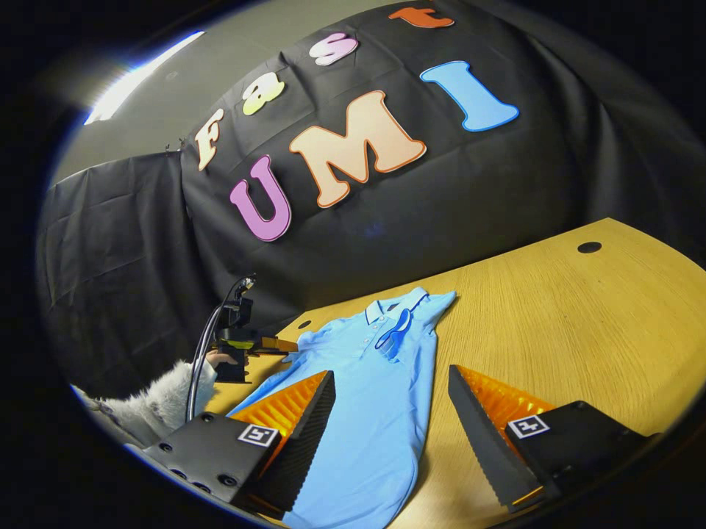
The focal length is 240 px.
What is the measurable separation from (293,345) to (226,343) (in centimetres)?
16.5

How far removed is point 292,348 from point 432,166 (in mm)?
611

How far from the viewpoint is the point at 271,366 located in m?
0.533

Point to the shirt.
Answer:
(373, 397)

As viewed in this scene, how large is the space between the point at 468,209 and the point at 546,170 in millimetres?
254

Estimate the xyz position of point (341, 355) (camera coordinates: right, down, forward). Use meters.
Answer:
(-0.027, 0.203, 0.436)

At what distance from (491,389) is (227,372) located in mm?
449

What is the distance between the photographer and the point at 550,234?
45.1 cm

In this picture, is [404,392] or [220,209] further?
[220,209]

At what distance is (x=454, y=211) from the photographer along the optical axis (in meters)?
0.550

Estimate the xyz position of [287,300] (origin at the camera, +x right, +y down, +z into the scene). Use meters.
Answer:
(-0.266, 0.163, 0.919)

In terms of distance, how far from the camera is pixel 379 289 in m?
0.741

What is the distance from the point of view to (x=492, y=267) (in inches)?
18.76

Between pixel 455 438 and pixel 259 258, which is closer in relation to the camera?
pixel 455 438

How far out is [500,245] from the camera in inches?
20.68

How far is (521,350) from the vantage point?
0.684 ft

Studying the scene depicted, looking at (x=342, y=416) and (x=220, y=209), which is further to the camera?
(x=220, y=209)

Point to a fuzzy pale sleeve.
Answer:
[153, 400]

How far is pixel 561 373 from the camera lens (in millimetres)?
138
